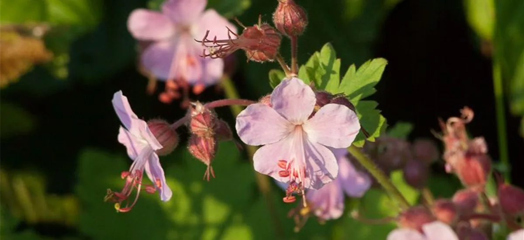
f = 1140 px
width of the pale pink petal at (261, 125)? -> I'd put it at 0.8 centimeters.
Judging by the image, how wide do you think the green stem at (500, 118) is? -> Around 0.2 centimeters across.
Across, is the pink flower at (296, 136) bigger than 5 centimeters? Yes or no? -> no
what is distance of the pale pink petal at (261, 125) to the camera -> The depth is 23.2 centimeters.
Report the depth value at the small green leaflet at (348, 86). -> Depth: 24.2 centimeters.
